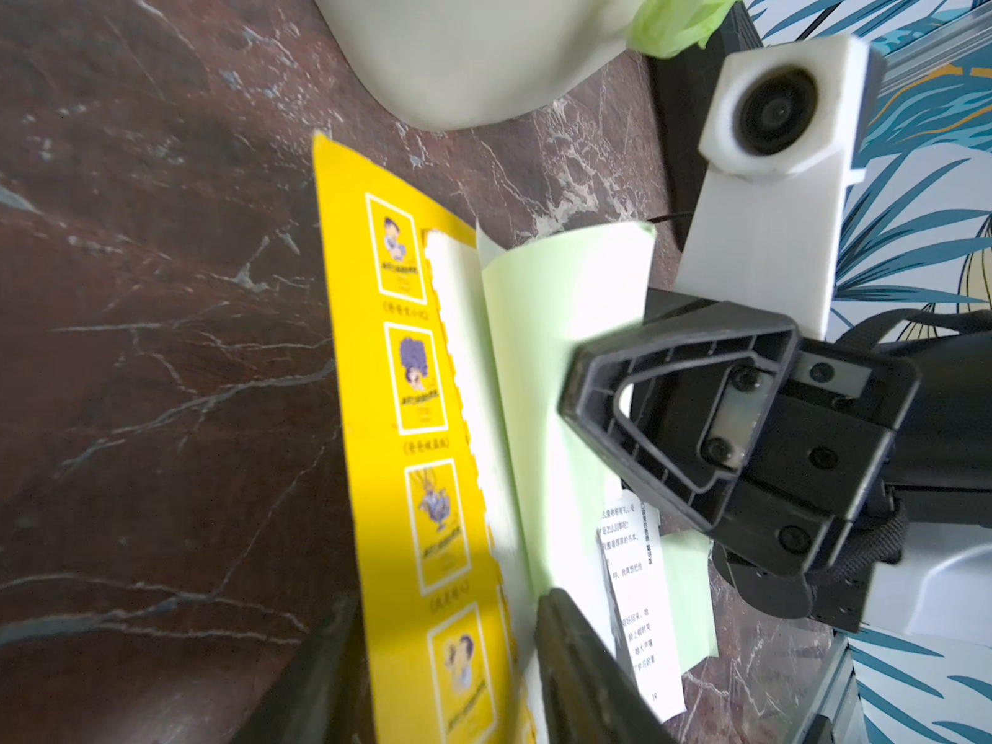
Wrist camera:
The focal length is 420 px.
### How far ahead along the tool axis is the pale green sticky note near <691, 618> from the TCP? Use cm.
11.2 centimetres

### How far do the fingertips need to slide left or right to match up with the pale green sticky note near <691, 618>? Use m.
right: 0.160 metres

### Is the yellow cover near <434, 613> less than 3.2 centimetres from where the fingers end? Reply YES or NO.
YES

